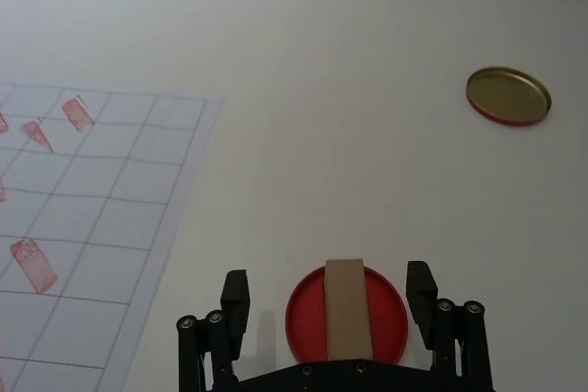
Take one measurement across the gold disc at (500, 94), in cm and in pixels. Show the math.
Real span ≈ 6.4 cm
Edge pixels: (466, 86), (551, 107)
Span in pixels = √((551 − 466)² + (107 − 86)²) = 88 px
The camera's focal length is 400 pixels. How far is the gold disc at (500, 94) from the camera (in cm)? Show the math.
Depth = focal length × real span ÷ span in pixels = 400 × 6.4 ÷ 88 = 29.1 cm
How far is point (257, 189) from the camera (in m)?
0.260
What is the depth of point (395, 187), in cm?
26.1
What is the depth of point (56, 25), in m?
0.346
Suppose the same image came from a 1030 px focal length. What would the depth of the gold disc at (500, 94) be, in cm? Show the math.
Depth = focal length × real span ÷ span in pixels = 1030 × 6.4 ÷ 88 = 74.9 cm
